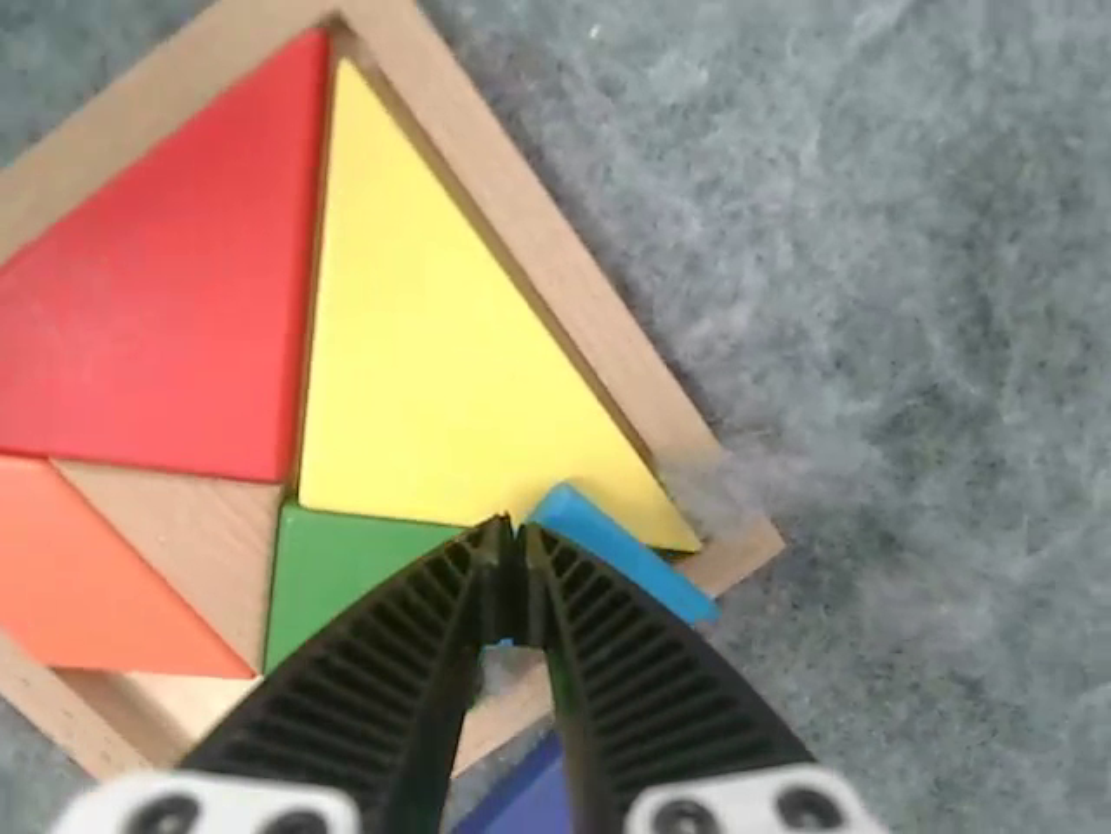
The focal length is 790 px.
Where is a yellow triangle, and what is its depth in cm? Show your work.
Pixel: (434, 383)
Edges: (301, 466), (526, 301)
Size in the image = sqrt((526 - 301)**2 + (466 - 301)**2) = 279 px
True size ~ 4.5 cm
Depth = focal length * true size / size in the image = 790 * 4.5 / 279 = 12.7 cm
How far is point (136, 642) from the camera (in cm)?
13.1
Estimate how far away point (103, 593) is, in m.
0.128
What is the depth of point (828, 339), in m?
0.139
